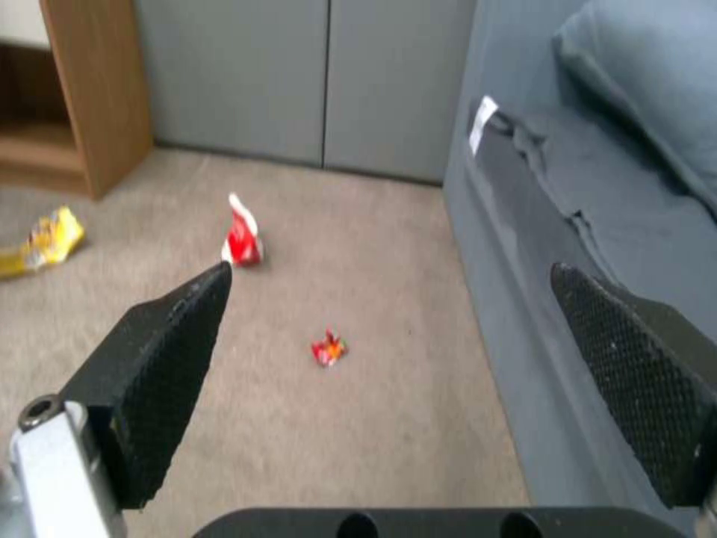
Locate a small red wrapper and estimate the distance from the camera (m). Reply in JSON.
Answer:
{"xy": [328, 348], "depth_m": 0.678}

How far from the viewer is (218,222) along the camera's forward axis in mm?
923

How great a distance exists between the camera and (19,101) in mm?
1042

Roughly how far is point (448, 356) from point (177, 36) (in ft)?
3.190

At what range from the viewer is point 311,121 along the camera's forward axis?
112.4 centimetres

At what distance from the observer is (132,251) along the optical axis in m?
0.806

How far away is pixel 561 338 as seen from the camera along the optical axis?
438 mm

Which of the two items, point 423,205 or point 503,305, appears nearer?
point 503,305

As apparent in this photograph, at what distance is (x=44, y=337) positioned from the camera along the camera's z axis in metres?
0.625

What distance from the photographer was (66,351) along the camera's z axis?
2.011 feet

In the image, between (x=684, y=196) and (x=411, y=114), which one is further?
(x=411, y=114)

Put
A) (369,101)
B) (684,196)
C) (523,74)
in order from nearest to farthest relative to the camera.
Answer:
(684,196) → (523,74) → (369,101)

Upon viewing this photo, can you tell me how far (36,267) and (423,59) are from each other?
99.5cm

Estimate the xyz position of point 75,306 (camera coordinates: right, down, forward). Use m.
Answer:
(-0.539, 0.052, 0.680)

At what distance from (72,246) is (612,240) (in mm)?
967

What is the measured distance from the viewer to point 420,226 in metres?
1.027

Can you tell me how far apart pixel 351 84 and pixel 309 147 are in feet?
0.661

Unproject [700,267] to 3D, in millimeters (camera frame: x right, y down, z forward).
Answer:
(367, -2, 392)
